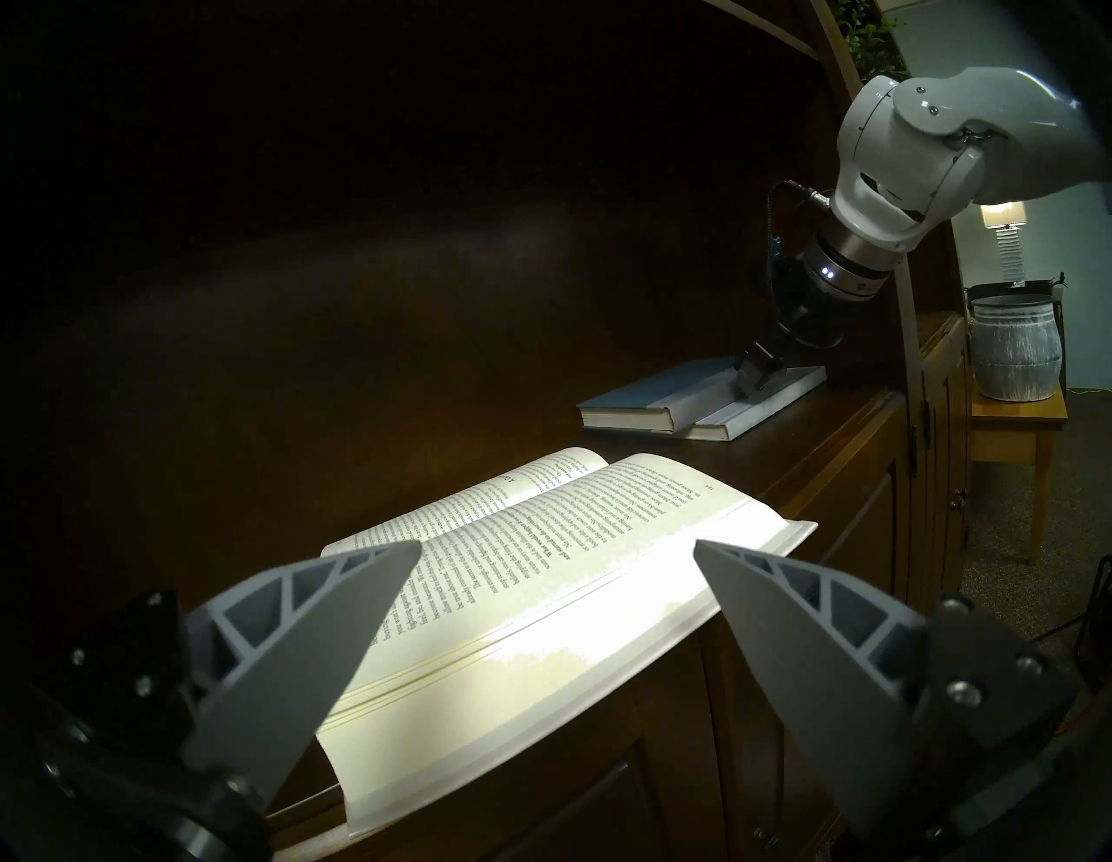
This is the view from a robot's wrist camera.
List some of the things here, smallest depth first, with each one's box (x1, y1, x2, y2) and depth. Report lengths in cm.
open book: [318, 448, 816, 835], 18.6 cm
blue hardcover book: [578, 357, 736, 433], 44.9 cm

